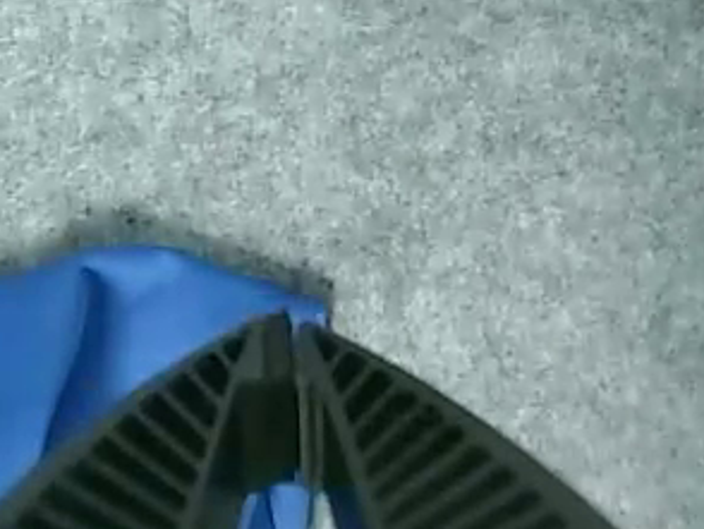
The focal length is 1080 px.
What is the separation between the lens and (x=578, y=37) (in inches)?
9.27

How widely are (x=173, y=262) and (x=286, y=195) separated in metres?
0.029

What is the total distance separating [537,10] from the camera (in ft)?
0.772

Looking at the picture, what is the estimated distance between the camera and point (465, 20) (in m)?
0.237

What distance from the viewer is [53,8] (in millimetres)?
245

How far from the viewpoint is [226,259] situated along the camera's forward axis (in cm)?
25.1

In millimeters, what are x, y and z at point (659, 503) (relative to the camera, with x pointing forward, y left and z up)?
(253, -70, -54)

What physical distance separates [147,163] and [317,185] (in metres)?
0.040

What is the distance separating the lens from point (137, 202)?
0.251m

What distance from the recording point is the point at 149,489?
0.102 metres

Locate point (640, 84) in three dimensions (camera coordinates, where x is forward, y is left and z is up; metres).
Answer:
(0.236, -0.064, 0.040)

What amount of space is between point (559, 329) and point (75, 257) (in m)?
0.109

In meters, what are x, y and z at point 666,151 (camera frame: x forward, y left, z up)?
(0.238, -0.070, 0.025)

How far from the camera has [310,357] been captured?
125mm

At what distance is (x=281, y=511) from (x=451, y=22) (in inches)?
4.57

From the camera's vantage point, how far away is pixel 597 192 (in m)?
0.241

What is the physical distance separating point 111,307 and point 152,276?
0.011m

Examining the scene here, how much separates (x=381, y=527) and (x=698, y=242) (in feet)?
0.543
